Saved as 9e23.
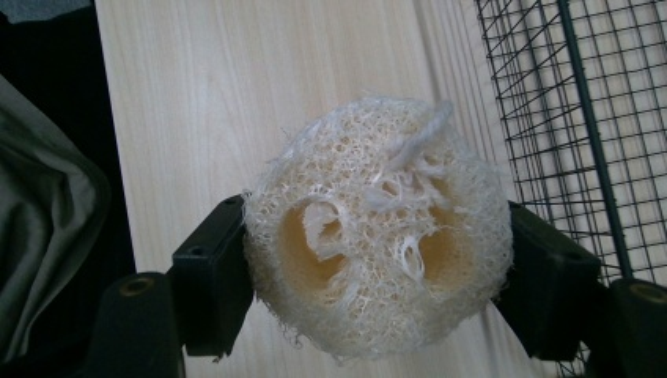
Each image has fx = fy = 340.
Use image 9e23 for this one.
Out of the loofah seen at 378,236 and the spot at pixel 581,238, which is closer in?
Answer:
Pretty sure it's the loofah seen at 378,236.
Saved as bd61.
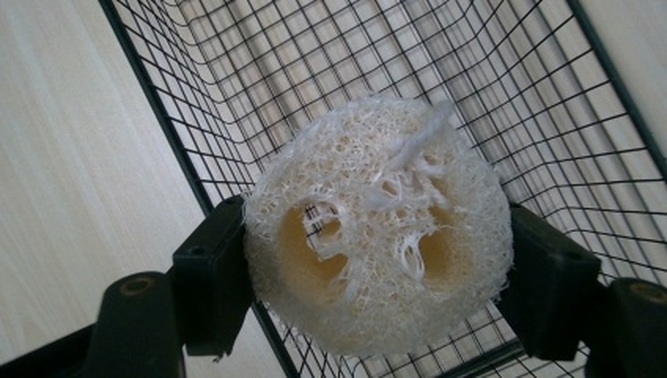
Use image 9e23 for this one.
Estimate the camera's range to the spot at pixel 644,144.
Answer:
Somewhere near 20.6 cm.
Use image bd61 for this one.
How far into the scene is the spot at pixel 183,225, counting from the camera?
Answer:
The depth is 20.6 cm.
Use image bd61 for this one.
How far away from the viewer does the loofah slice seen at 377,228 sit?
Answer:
It's roughly 6.7 cm from the lens.
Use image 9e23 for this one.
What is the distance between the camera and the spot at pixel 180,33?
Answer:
I'd say 22.8 cm.
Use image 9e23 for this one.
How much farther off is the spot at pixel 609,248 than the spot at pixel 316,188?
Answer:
It's 13.7 cm farther away.
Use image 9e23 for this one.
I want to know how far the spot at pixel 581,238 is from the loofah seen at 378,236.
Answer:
Approximately 19.9 cm.
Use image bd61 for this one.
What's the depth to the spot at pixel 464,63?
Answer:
I'd estimate 19.2 cm.
